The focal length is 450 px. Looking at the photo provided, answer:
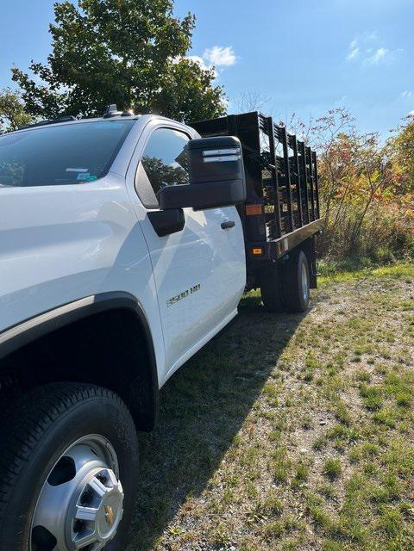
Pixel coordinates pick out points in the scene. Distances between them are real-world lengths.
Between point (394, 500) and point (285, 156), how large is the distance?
390cm

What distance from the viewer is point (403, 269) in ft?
30.2

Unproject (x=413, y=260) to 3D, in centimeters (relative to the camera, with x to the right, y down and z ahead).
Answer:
(476, -35, 1040)

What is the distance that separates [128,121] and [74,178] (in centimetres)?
75

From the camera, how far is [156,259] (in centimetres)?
229

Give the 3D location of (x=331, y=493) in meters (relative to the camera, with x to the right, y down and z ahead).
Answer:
(0.68, 1.19, 2.46)

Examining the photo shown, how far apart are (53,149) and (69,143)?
10cm

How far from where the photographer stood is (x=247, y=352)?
480cm

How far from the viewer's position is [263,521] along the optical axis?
2.30 metres

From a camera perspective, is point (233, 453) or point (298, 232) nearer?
point (233, 453)

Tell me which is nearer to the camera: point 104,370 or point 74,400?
point 74,400

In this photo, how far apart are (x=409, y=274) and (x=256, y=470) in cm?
689

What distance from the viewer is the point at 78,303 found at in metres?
1.65

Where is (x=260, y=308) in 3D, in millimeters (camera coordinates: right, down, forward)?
(772, 483, 6562)

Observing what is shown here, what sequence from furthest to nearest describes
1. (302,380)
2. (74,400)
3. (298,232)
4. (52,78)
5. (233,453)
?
(52,78) → (298,232) → (302,380) → (233,453) → (74,400)

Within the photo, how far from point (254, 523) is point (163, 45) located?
11226 millimetres

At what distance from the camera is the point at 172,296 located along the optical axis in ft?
7.99

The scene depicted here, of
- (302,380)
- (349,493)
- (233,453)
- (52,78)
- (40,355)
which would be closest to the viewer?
(40,355)

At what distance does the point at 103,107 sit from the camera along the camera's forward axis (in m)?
10.5

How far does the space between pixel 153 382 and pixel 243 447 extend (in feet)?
3.65

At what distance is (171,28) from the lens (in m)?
11.1

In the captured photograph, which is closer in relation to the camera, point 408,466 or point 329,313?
point 408,466

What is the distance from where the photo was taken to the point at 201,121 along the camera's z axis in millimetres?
4797
